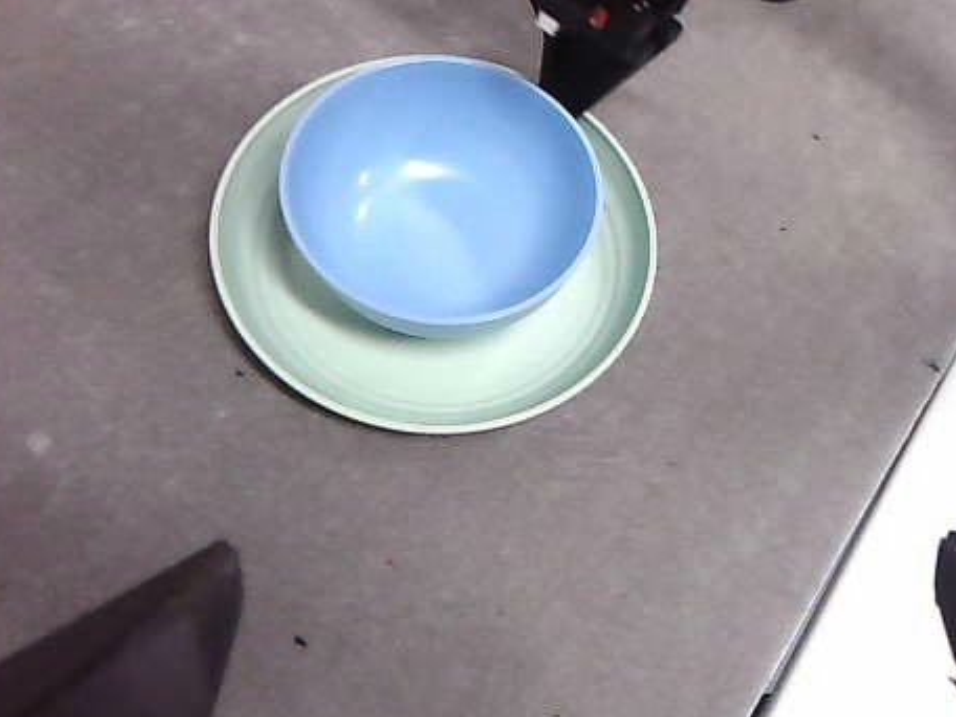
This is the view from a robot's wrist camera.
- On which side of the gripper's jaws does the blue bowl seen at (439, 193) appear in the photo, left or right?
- left
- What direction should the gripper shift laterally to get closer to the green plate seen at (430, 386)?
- left
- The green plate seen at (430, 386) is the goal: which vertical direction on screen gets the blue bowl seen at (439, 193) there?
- down
